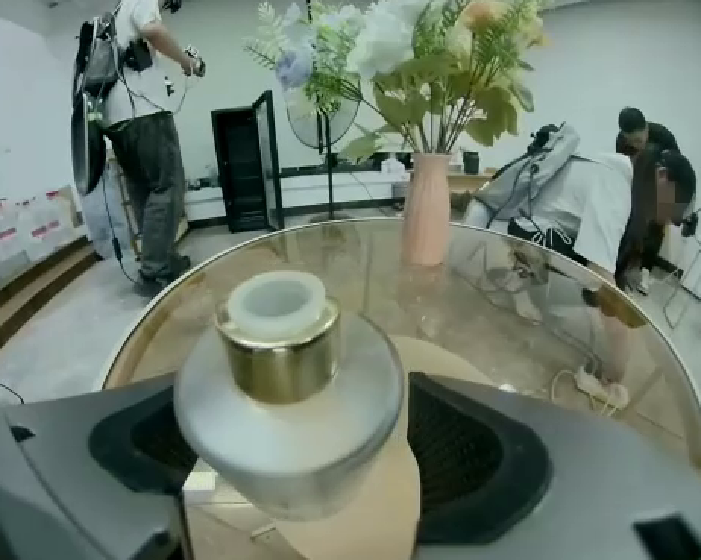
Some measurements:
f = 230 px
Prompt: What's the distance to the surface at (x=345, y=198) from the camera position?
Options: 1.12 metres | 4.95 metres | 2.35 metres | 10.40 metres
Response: 2.35 metres

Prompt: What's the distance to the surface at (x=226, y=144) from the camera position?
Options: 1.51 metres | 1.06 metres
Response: 1.51 metres

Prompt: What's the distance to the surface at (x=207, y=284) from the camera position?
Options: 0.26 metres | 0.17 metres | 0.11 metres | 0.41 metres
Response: 0.26 metres

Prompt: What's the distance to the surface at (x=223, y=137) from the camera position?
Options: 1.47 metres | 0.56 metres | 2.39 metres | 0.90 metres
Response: 1.47 metres

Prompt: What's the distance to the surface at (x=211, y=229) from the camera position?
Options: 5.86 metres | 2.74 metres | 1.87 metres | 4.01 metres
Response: 1.87 metres

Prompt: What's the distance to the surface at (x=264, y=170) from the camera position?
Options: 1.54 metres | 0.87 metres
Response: 1.54 metres

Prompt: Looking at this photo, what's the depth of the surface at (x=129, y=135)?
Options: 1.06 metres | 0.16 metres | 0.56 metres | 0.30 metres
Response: 0.56 metres

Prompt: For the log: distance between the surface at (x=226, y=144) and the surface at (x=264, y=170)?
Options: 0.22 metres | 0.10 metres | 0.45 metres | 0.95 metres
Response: 0.45 metres

